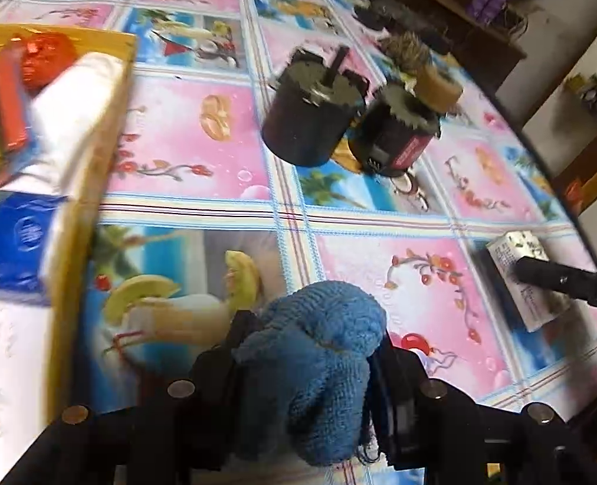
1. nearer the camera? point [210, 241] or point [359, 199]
point [210, 241]
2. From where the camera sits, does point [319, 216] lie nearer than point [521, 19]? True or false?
true
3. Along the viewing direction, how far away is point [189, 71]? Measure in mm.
272 millimeters
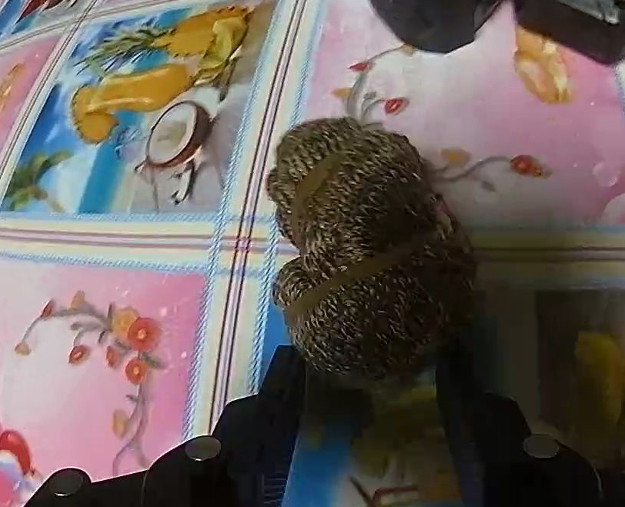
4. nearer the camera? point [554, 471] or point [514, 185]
point [554, 471]
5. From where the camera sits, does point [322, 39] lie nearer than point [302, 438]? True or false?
false
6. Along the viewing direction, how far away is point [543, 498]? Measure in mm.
66 millimeters
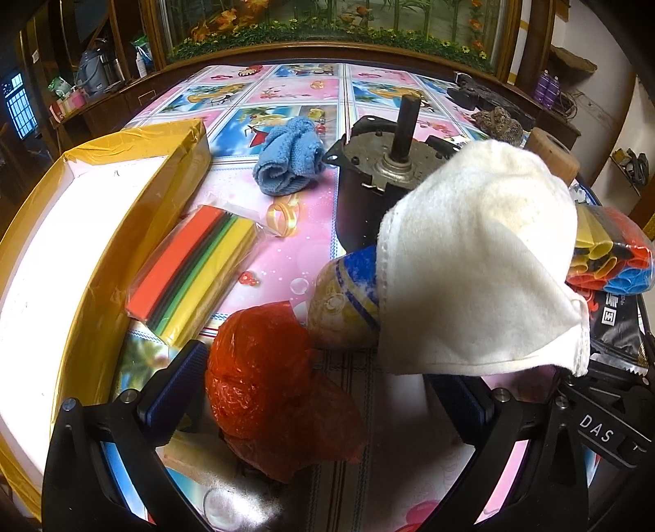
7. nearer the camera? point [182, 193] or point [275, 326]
point [275, 326]
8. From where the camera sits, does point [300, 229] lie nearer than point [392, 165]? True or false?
false
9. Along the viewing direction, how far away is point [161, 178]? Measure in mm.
129 millimeters
